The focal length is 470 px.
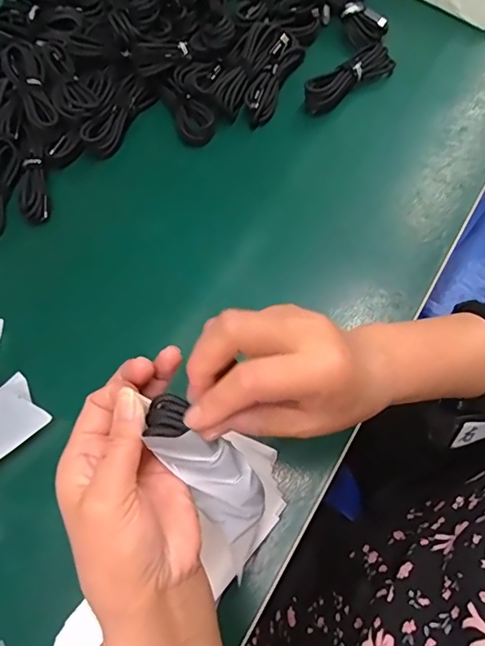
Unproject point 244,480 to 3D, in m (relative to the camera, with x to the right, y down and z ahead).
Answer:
(0.001, 0.091, 0.272)

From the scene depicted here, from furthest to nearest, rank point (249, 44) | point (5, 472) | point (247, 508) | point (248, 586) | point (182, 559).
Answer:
point (249, 44), point (5, 472), point (248, 586), point (247, 508), point (182, 559)

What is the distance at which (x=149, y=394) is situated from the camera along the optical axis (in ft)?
0.94

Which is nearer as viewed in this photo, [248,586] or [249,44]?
[248,586]

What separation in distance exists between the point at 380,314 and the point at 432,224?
4.27 inches

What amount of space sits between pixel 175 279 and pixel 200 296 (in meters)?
0.04

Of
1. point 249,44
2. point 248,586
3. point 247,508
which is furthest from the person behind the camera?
point 249,44

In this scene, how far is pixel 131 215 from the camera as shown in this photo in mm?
535

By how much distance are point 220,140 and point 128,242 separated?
0.15 m

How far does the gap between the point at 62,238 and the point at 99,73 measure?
0.593 ft

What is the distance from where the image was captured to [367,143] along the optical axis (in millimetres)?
493

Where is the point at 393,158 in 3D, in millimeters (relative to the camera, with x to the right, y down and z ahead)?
(154, -168, 481)

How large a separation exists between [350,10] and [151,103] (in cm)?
24.0

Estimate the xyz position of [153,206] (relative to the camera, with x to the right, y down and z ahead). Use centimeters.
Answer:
(-10.0, -13.1, 53.3)

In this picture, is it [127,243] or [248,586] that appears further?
[127,243]

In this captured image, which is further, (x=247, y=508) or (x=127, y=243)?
(x=127, y=243)

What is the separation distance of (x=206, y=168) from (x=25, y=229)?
8.19 inches

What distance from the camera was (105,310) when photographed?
0.54 metres

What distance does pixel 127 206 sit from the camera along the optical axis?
20.98 inches

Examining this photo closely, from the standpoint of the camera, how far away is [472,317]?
0.32 metres

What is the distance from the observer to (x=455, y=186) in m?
0.46

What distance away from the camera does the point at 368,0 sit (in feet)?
1.82

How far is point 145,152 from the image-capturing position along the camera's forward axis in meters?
0.52
